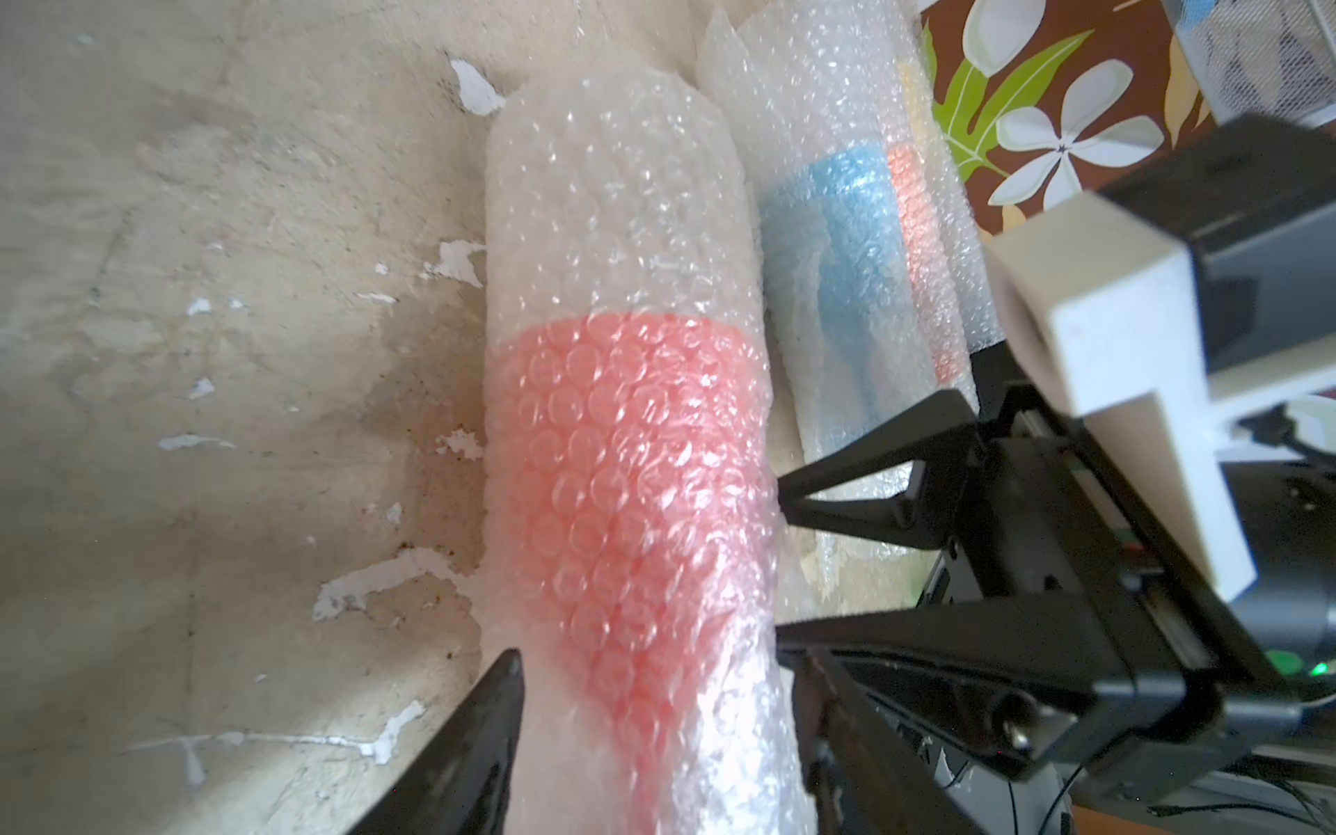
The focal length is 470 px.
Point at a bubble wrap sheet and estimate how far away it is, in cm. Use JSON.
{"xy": [633, 511], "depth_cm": 11.6}
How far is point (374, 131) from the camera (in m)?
0.157
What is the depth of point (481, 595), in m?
0.155
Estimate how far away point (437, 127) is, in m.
0.174
